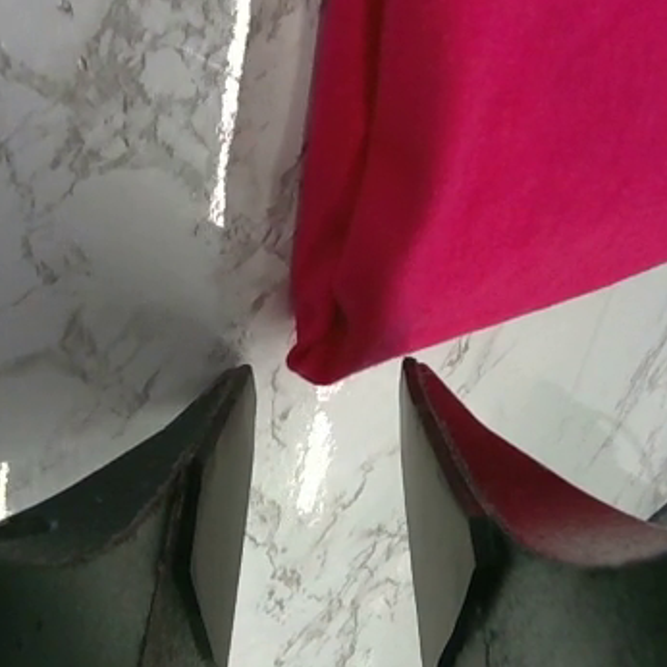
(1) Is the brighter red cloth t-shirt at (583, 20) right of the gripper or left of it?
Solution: Right
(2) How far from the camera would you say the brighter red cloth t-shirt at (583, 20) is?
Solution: 5.6 inches
